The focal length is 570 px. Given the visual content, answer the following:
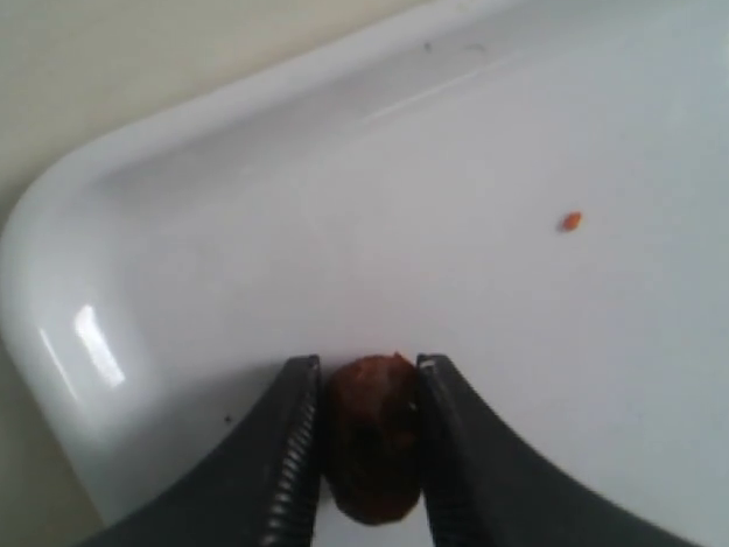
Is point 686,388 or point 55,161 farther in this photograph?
point 686,388

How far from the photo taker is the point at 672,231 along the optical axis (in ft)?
0.44

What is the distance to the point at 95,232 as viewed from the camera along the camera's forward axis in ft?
0.37

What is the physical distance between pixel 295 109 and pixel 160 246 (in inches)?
1.57

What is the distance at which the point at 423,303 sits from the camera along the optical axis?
128 mm

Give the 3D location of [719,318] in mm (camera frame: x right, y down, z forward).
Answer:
(84, 11, 139)

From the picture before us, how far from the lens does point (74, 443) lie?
0.12 metres

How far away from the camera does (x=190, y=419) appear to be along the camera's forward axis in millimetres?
126

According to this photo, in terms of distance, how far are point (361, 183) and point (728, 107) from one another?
0.09 metres

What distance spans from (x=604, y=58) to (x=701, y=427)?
9.1cm

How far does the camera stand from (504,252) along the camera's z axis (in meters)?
0.13

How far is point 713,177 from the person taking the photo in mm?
133

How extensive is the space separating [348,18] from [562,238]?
67 mm

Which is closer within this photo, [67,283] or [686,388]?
[67,283]

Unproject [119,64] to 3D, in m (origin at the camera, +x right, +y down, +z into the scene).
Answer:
(-0.049, -0.042, 0.113)

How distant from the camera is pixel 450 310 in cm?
12.9

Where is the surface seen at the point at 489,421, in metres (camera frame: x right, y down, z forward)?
(0.019, 0.023, 0.090)

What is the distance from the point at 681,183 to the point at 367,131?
0.07 m

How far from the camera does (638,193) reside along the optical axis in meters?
0.13

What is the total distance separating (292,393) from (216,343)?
3.2 cm
